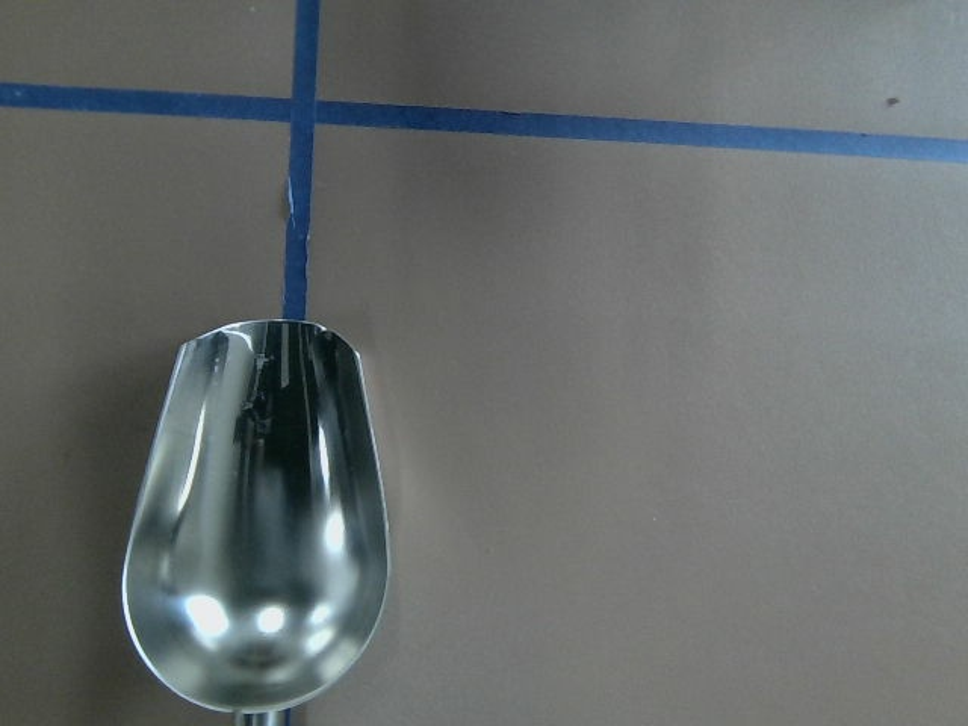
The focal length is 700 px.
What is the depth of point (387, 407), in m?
0.305
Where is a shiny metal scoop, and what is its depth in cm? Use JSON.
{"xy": [257, 563], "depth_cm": 27.4}
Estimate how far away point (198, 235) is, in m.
0.298
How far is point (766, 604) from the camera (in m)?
0.315
